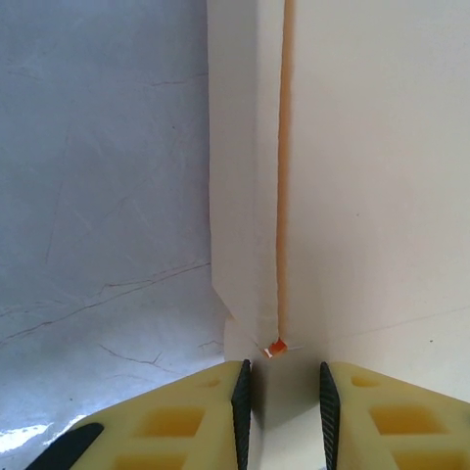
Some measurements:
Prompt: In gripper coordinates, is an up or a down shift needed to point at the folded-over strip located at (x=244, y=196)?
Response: It's up.

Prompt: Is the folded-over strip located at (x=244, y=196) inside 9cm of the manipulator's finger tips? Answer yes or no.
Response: Yes

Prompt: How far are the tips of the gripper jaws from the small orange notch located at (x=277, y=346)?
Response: 1.3cm away.

